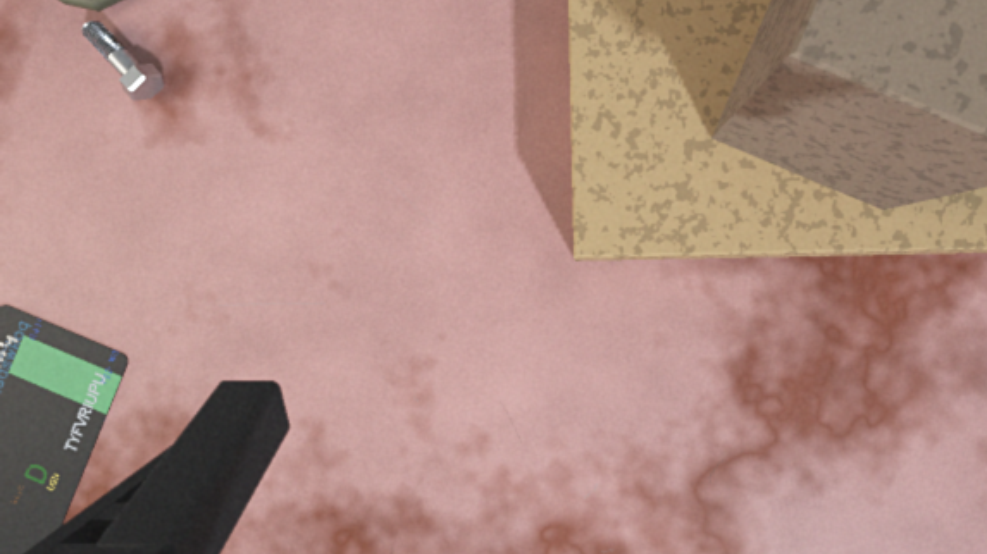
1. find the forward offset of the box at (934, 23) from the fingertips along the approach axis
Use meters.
0.049 m
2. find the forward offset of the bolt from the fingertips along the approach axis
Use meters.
0.162 m
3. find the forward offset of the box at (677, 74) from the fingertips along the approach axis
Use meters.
0.123 m
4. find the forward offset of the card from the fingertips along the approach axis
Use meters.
0.108 m
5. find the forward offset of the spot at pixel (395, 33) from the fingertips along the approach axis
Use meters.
0.176 m
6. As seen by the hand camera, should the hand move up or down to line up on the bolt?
up
